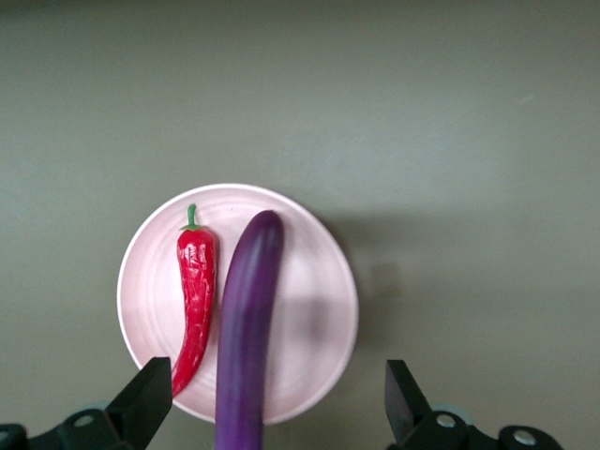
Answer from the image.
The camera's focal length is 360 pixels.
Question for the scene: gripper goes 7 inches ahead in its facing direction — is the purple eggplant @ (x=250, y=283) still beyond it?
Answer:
no
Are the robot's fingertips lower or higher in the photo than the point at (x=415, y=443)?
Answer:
In the photo, the robot's fingertips appear higher than the point at (x=415, y=443).
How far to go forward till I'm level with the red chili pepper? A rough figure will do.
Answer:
Projected onto the approach axis, the distance from the fingertips to the red chili pepper comes to 5 inches.
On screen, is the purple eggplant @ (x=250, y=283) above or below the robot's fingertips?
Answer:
The purple eggplant @ (x=250, y=283) appears above the robot's fingertips in the image.
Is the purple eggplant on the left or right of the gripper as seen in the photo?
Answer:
To line up with the purple eggplant, the gripper must shift left.
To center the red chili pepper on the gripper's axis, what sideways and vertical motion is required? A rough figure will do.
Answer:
Pointing the fingers straight at the red chili pepper calls for a shift of 3 inches left and 2 inches up.
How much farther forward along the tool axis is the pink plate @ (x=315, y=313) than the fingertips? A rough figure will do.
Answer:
The pink plate lies ahead of the gripper tips, along the gripper axis, by 5 inches.
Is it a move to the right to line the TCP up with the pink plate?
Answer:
yes
